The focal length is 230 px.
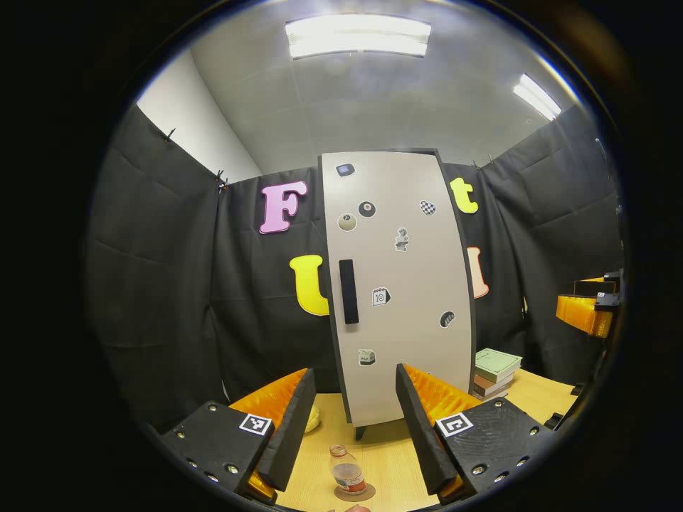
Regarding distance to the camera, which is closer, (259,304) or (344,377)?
(344,377)

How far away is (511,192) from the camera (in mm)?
1049

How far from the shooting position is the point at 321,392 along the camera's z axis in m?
0.973

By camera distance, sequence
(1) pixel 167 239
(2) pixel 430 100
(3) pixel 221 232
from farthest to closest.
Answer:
(2) pixel 430 100, (3) pixel 221 232, (1) pixel 167 239

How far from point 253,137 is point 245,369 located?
9.650 ft

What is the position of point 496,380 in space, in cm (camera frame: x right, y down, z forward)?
(40.8, 37.9, 40.9)

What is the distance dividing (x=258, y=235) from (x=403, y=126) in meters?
2.218

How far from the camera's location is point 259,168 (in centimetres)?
318.8

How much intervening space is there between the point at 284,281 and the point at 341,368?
0.677 metres

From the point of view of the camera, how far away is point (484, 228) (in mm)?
1081

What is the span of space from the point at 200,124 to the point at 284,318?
2.208 meters

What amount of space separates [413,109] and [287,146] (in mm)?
1724

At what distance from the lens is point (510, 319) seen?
2.907 feet

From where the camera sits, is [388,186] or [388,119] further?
[388,119]

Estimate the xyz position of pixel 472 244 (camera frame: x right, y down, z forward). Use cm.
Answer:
(69.7, -7.3, 106.0)

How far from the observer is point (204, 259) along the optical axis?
3.958ft

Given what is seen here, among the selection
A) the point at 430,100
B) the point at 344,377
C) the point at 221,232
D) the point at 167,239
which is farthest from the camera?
the point at 430,100

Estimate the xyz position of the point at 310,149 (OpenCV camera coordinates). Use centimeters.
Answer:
(-44.3, -165.2, 277.0)

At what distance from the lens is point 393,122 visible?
7.055 ft

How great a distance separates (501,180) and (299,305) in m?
1.496

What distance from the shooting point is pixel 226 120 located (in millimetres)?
2024

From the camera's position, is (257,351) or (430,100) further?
(430,100)

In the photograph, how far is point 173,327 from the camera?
0.838 m
